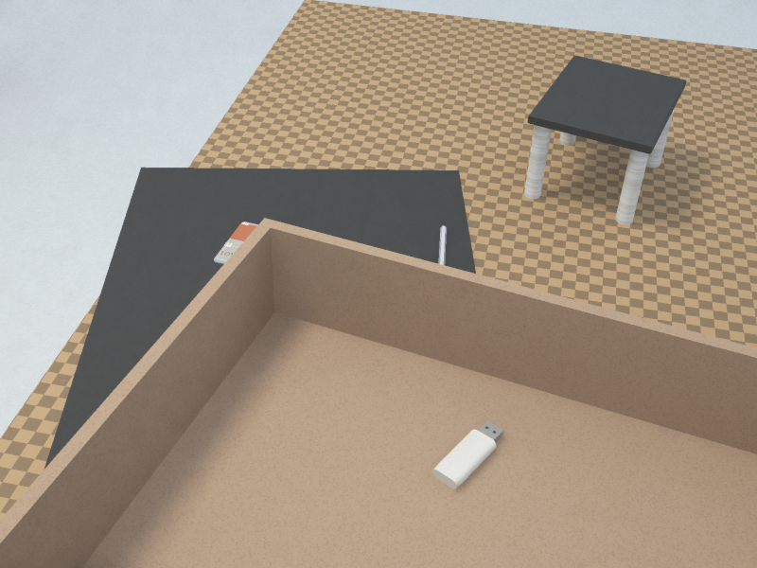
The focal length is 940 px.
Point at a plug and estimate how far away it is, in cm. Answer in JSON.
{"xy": [467, 454], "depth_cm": 54.6}
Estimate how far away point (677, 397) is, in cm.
55.9
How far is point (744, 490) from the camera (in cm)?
54.0
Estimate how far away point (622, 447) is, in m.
0.56
